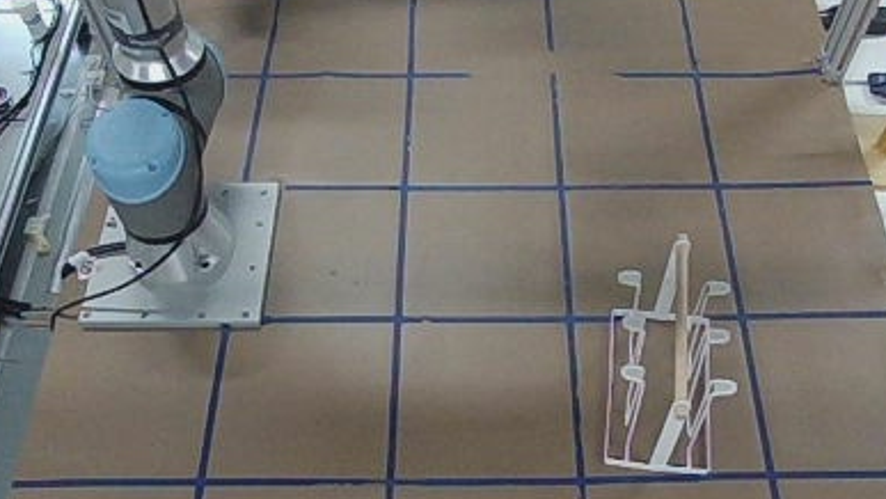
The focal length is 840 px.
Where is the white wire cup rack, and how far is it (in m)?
(660, 397), 1.118 m
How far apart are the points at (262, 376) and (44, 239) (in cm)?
144.2
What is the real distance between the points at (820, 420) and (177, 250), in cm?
88.1
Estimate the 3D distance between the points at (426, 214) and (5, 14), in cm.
194.0
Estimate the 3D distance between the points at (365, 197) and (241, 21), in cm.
46.4
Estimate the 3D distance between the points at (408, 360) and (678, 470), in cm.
38.3
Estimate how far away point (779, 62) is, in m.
1.429
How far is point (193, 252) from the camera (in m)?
1.163
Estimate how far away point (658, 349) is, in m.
1.148
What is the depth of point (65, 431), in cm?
109.8
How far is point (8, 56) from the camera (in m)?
2.417
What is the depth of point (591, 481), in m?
1.057
